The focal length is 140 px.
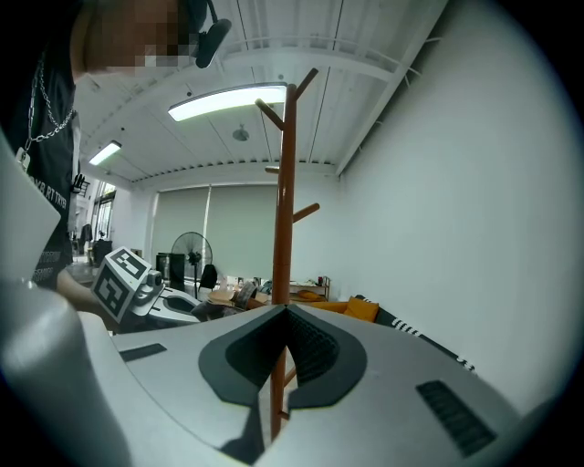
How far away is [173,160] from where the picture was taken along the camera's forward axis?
2.02 meters

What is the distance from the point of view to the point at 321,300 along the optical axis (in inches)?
79.98

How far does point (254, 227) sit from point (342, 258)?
1738mm

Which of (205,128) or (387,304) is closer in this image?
(387,304)

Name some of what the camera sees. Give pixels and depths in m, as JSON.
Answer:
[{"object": "pole", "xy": [287, 211], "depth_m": 0.250}]

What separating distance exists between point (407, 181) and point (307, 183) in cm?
180.8

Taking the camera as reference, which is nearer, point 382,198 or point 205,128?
point 382,198

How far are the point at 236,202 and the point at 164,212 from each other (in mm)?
1963

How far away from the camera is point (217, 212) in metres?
2.63

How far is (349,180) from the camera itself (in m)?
2.20

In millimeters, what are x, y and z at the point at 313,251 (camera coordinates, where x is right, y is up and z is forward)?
(376, -285, 2387)

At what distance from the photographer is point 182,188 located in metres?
2.59

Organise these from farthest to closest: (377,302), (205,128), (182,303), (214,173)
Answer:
(214,173) → (205,128) → (377,302) → (182,303)

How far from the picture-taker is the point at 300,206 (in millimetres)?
2495

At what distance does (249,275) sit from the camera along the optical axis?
2526 mm

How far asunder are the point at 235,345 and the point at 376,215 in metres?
1.75

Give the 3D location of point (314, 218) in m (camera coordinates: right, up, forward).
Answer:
(0.404, 0.301, 2.458)

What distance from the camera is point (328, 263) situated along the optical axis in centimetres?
234.7
